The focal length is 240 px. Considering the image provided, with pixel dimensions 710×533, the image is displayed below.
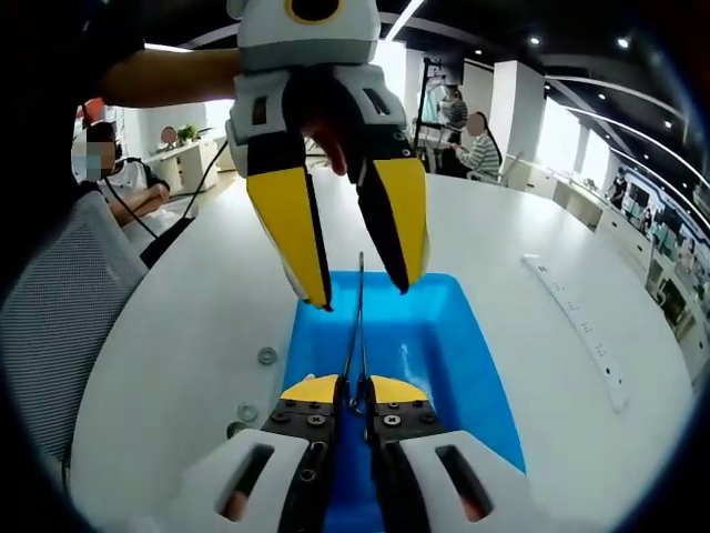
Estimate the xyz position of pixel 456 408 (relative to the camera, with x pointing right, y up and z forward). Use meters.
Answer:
(0.071, -0.098, 0.136)

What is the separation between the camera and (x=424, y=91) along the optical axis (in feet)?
4.310

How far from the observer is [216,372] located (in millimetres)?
152

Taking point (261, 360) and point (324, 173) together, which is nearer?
point (261, 360)

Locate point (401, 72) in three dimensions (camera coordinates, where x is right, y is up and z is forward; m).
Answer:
(0.712, 3.191, 2.702)

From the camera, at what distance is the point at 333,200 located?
43.0 centimetres

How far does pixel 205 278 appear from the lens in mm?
239

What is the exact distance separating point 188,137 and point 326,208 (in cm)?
364.5

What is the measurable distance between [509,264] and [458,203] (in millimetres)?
226

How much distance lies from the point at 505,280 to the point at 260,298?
29.8 cm

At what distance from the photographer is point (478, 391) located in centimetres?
12.1

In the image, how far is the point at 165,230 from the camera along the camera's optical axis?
64.6 cm

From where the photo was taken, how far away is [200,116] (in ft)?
9.596

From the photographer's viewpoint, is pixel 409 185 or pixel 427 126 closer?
pixel 409 185

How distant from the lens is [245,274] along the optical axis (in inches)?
9.78

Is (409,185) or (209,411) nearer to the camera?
(409,185)

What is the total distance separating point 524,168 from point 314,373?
12.701 ft

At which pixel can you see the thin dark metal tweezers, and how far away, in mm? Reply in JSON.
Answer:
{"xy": [359, 311], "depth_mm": 191}
